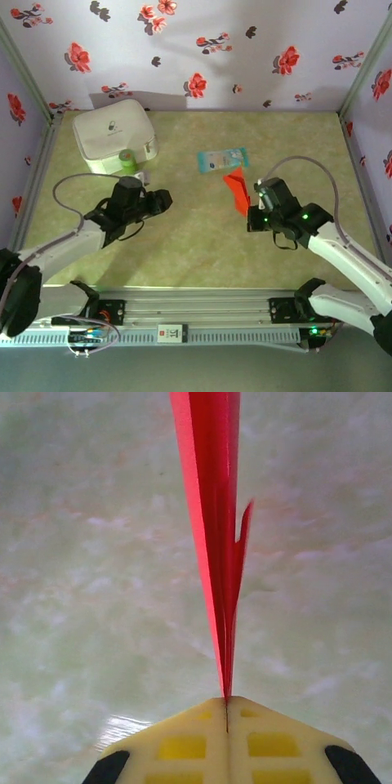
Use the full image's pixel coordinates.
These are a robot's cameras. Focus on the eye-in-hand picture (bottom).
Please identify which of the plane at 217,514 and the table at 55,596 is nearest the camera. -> plane
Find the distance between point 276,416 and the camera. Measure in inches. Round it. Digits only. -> 9
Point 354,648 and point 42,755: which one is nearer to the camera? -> point 354,648
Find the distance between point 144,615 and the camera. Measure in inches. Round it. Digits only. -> 10
